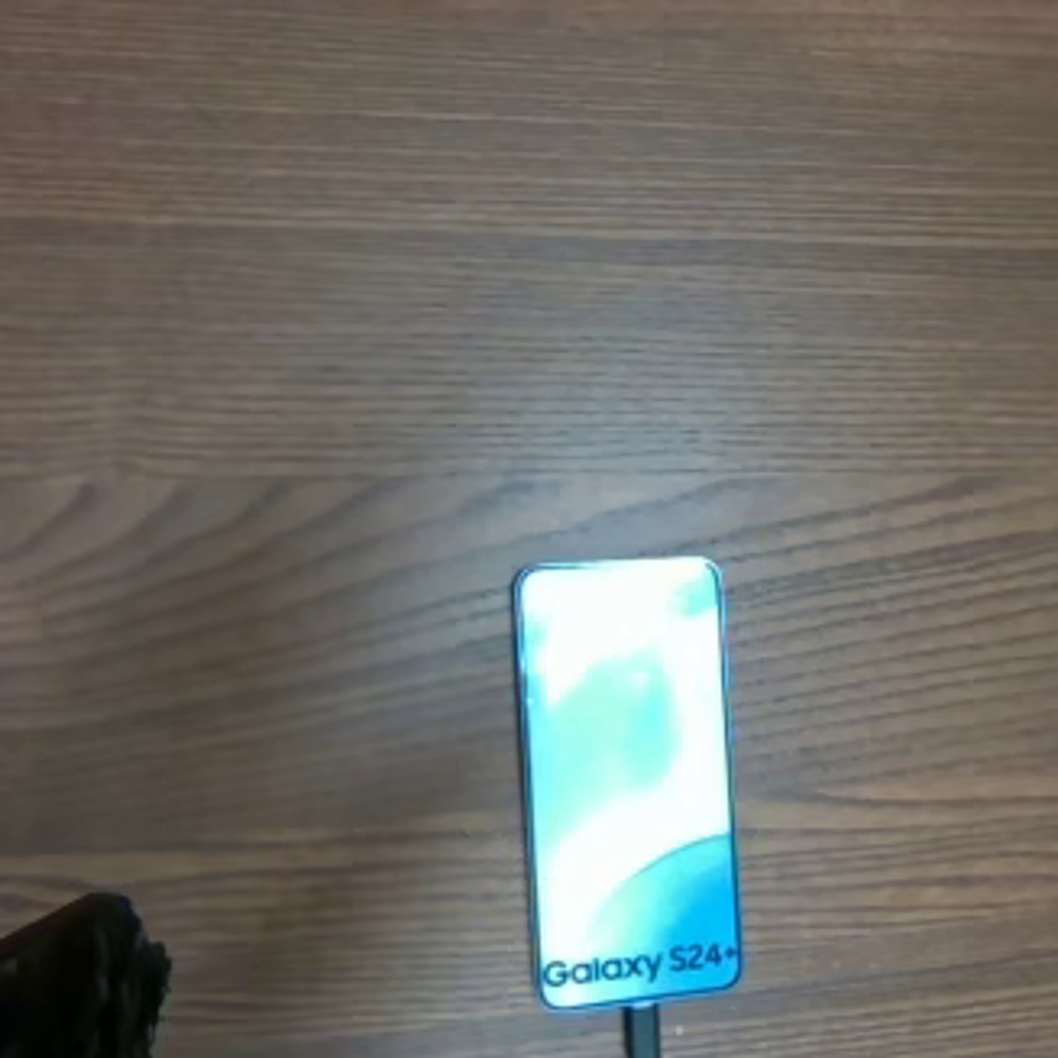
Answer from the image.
Edge to edge, the phone at 622,642 spans 7.4 centimeters.
Lengthwise, the phone at 622,642 comes in at around 15.8 centimeters.
The distance between the camera and the phone at 622,642 comes out to 37.9 centimeters.
